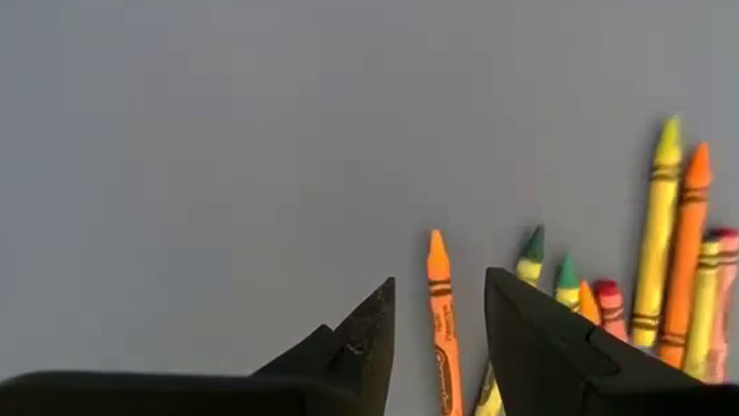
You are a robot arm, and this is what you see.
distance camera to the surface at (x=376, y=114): 15.4 centimetres.
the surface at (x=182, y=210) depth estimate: 14.9 centimetres.
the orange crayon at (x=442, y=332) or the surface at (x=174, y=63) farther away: The orange crayon at (x=442, y=332).
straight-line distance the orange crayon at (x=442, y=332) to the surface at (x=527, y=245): 4.8 centimetres.
